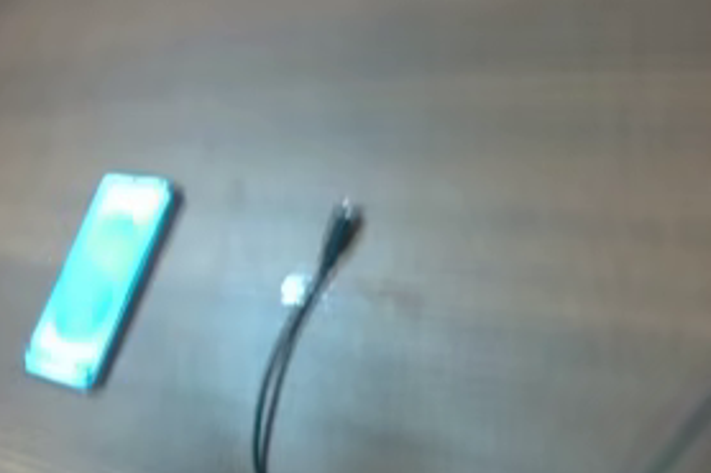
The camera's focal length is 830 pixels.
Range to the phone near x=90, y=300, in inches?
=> roughly 21.4 inches
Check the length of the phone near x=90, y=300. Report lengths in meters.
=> roughly 0.149 meters
